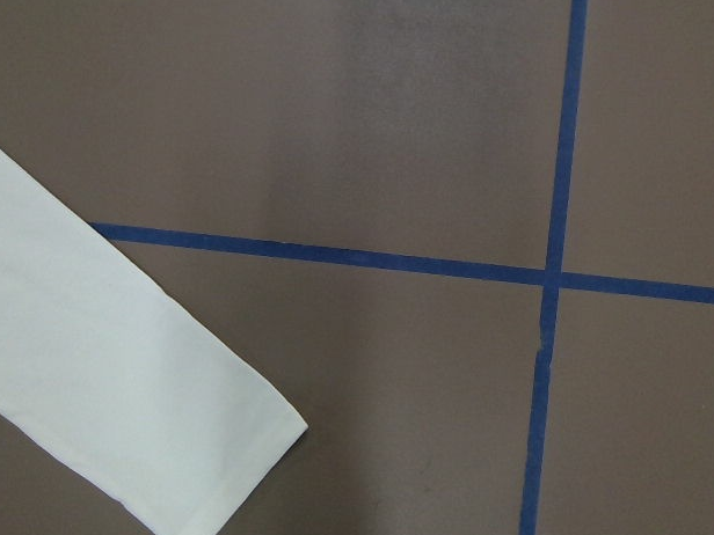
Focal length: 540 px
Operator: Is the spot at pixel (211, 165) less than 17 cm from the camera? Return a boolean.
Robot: false
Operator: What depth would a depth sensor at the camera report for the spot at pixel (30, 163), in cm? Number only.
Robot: 35.3
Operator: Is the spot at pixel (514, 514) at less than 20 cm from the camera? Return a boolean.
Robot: false
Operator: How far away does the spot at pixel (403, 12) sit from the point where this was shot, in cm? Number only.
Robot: 34.3
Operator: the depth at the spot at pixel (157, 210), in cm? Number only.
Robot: 34.7
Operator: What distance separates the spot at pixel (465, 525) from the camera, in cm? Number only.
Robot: 33.3
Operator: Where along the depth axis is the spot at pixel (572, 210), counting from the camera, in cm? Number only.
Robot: 33.4
